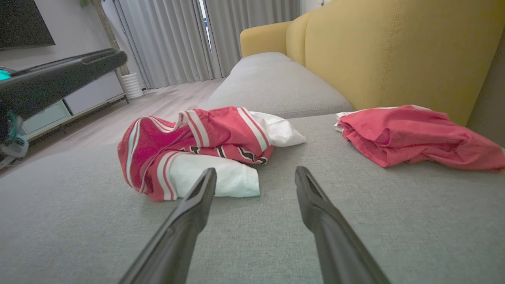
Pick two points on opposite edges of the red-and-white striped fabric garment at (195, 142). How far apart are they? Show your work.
True span ≈ 17.3 cm
Endpoints: (123, 172), (253, 119)
Apparent span = √((253 - 123)² + (172 - 119)²) = 140 px
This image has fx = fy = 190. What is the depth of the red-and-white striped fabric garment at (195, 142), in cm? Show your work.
Distance = focal length × true span / apparent span = 190 × 17.3 / 140 = 23.5 cm
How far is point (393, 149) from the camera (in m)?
0.244
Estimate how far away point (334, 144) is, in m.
0.316
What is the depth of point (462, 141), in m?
0.219
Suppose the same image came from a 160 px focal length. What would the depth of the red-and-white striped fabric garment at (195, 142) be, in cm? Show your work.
Distance = focal length × true span / apparent span = 160 × 17.3 / 140 = 19.8 cm
